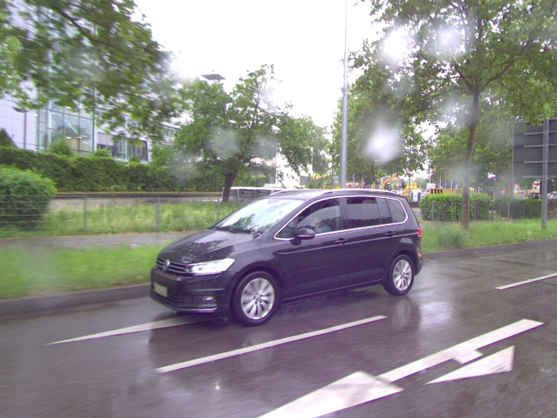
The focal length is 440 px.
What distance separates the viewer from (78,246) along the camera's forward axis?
37.3 ft

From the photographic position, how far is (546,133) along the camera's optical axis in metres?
19.9

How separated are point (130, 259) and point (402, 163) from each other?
3716 centimetres

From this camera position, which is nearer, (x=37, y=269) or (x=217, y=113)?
(x=37, y=269)

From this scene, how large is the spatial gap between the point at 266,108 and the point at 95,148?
1416 centimetres

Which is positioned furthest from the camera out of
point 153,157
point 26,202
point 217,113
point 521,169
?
point 153,157

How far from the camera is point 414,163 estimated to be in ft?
134

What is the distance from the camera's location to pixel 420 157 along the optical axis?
39.8 m

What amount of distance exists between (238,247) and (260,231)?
418 millimetres

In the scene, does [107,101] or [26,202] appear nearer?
[107,101]

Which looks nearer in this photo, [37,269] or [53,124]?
[37,269]

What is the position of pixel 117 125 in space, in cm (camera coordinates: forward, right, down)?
(1201, -426, -214)

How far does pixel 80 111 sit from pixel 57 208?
8568mm

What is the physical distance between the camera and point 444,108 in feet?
59.3

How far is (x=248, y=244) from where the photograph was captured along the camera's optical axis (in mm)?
5424

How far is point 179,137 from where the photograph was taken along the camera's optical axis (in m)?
25.9

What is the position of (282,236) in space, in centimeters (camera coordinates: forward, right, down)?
(565, 5, 34)

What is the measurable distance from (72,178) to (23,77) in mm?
17944

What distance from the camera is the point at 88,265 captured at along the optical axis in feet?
26.2

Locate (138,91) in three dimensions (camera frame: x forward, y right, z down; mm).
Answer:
(9002, -2795, -2279)

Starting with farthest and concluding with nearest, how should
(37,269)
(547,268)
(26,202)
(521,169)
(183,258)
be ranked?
(521,169), (26,202), (547,268), (37,269), (183,258)

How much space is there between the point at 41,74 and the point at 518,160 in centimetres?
2066

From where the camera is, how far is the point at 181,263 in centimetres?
567
